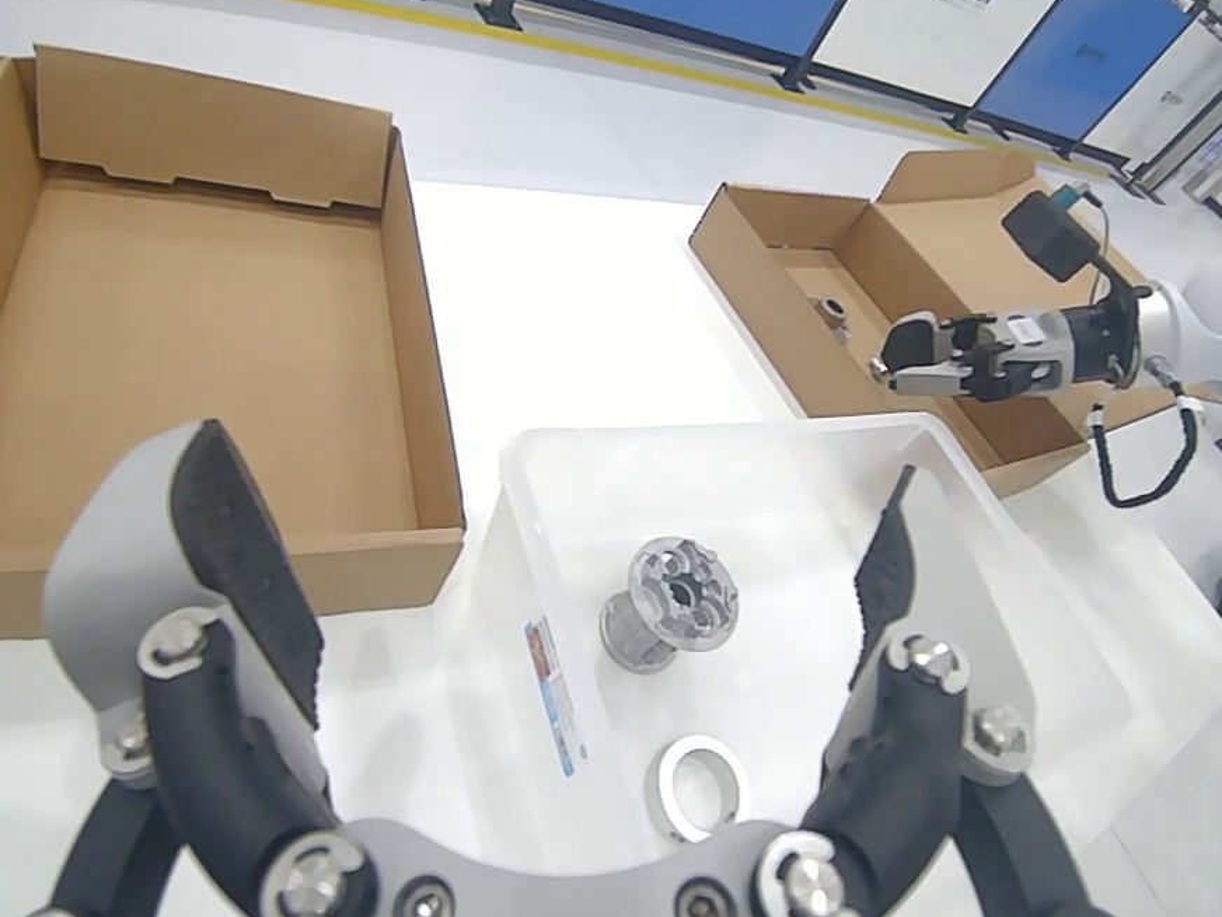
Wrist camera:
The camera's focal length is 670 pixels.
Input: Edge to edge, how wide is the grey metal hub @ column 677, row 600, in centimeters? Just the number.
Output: 7.0
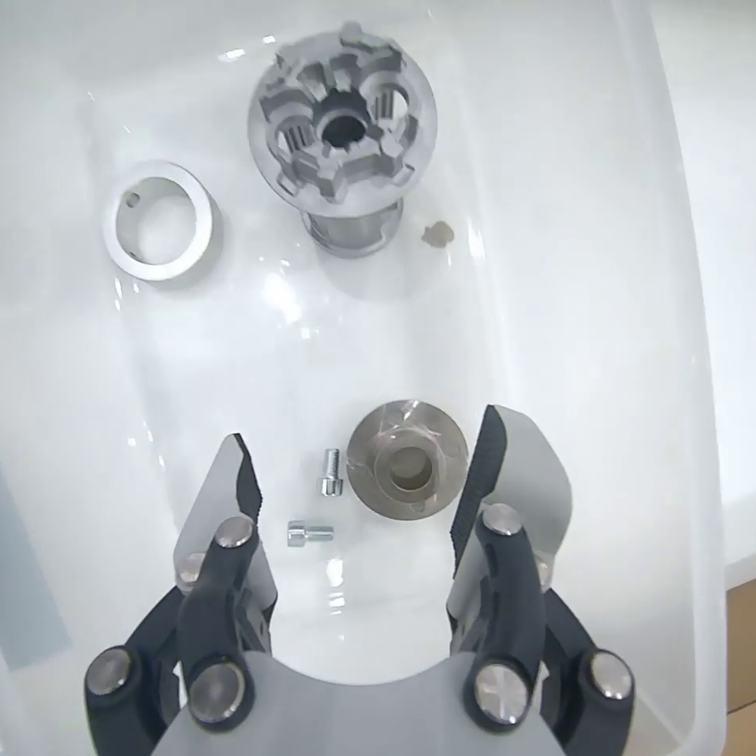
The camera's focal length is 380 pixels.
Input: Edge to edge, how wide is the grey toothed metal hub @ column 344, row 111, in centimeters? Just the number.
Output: 5.6
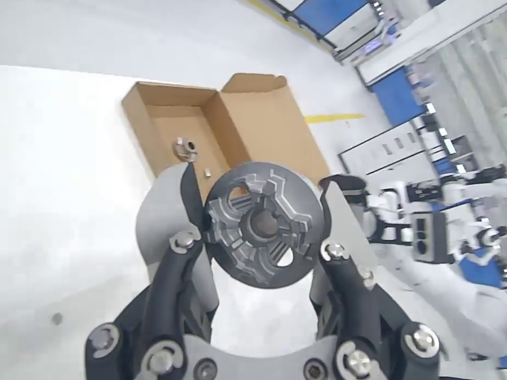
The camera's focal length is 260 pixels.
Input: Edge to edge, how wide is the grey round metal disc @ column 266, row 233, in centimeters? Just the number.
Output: 4.9
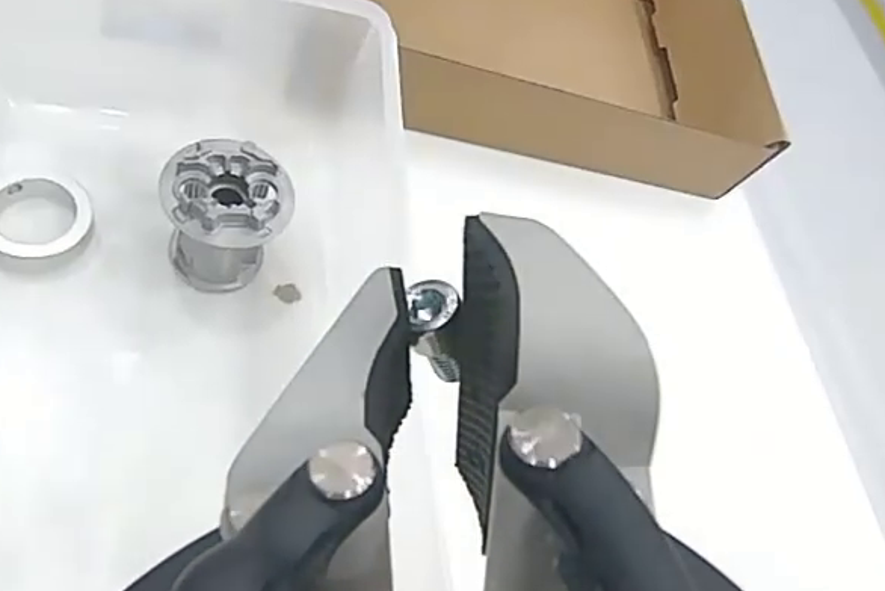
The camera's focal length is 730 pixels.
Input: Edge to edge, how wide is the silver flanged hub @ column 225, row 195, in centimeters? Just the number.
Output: 5.1
